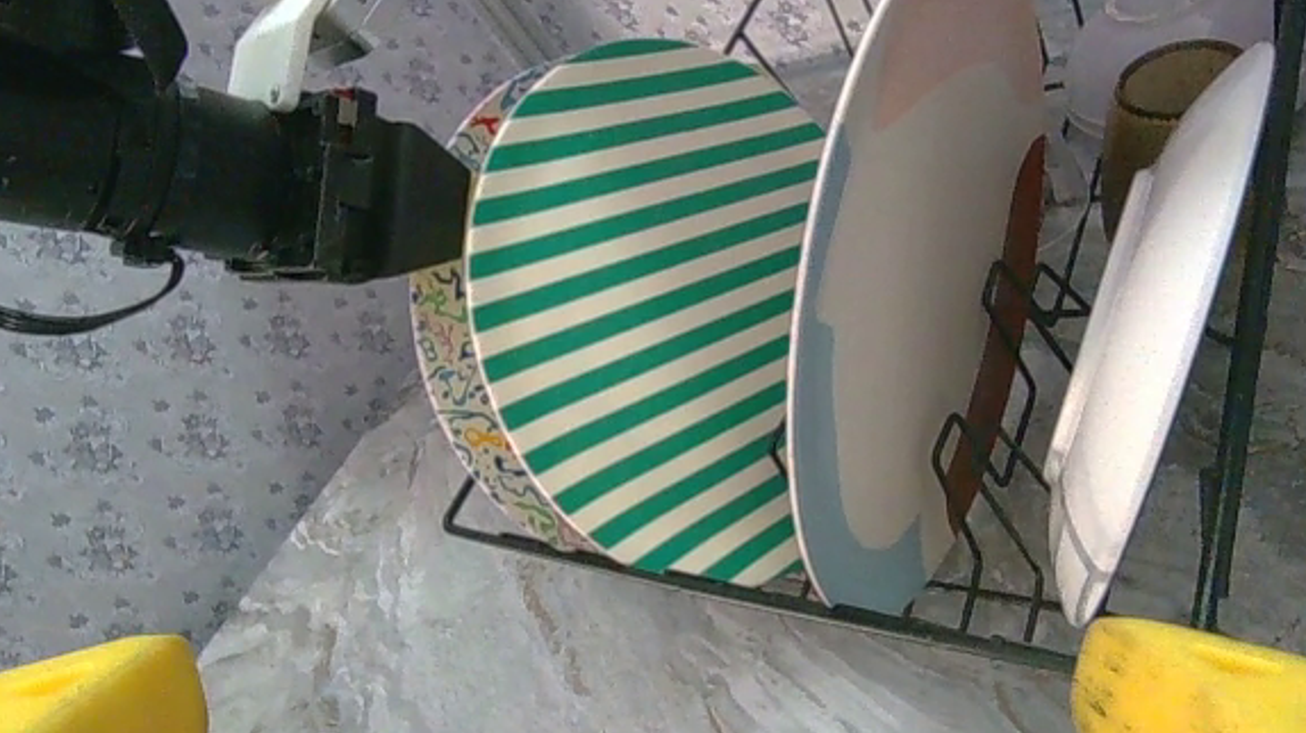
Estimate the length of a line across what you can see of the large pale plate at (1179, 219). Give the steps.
Real size ~ 16.2 cm
Edges: (1060, 598), (1225, 72)
Size in pixels = sqrt((1225 - 1060)**2 + (598 - 72)**2) = 551 px
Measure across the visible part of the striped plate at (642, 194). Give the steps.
Real size ~ 23.2 cm
Edges: (622, 561), (653, 42)
Size in pixels = sqrt((653 - 622)**2 + (561 - 42)**2) = 520 px
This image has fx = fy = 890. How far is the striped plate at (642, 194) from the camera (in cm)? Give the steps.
Depth = focal length * real size / size in pixels = 890 * 23.2 / 520 = 39.7 cm
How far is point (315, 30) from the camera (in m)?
0.328
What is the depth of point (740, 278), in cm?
42.0
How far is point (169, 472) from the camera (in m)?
0.770
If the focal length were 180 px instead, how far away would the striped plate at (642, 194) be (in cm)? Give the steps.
Depth = focal length * real size / size in pixels = 180 * 23.2 / 520 = 8.0 cm
